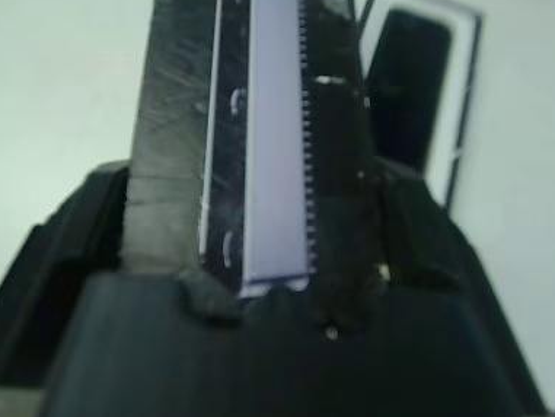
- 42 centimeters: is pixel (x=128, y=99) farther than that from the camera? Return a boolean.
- false
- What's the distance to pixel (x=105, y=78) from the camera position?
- 17.5 centimeters
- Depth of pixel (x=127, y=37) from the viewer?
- 18.5 centimeters
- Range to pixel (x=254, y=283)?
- 8.1 centimeters
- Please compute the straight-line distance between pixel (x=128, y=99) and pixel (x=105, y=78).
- 1.5 centimeters
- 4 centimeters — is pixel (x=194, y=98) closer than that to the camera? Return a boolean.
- false
